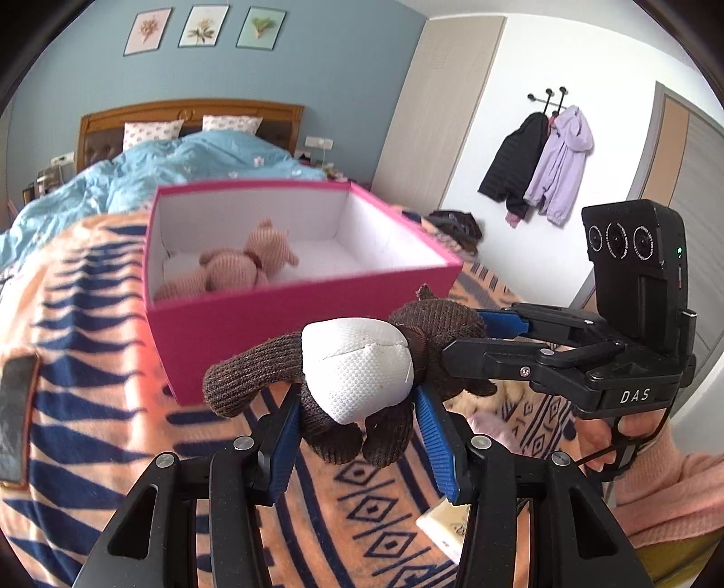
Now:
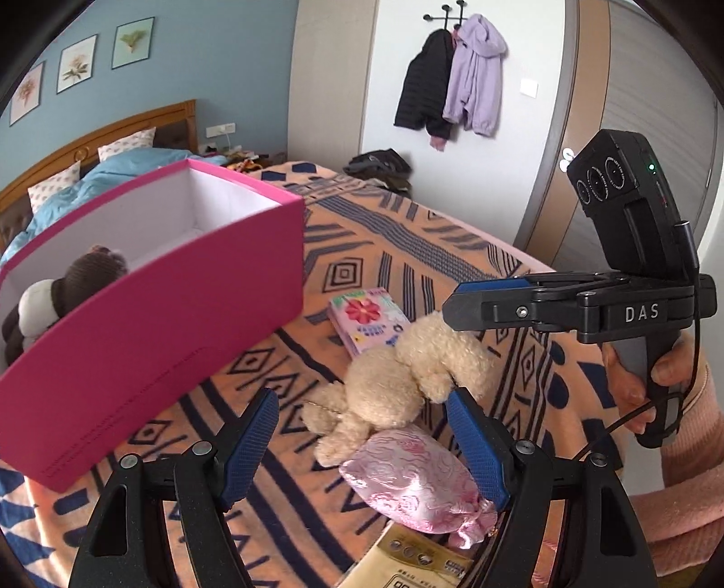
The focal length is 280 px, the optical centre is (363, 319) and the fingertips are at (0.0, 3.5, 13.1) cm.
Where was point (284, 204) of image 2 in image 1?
[450, 266]
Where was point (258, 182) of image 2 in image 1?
[420, 233]
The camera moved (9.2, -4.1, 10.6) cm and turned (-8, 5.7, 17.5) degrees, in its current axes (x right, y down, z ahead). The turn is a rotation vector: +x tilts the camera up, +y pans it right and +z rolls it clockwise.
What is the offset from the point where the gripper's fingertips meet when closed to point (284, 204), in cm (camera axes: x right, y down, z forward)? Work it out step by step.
Match in image 1: (450, 266)
Lens distortion: too large to triangulate
Depth ≈ 16.2 cm
Right of the camera ≈ -5.0 cm
Down from the camera ≈ -7.3 cm
From the fingertips = (right, down, depth) − fingertips = (-5.0, -7.3, 16.2) − (0.0, 3.5, 13.1) = (-5.0, -10.8, 3.1) cm
Between the fingers? no
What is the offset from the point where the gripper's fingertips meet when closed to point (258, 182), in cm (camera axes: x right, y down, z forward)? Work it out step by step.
Match in image 1: (420, 233)
Lens distortion: too large to triangulate
Depth ≈ 19.4 cm
Right of the camera ≈ -8.5 cm
Down from the camera ≈ -11.1 cm
From the fingertips = (right, down, depth) − fingertips = (-8.5, -11.1, 19.4) − (0.0, 3.5, 13.1) = (-8.5, -14.6, 6.3) cm
Between the fingers? no
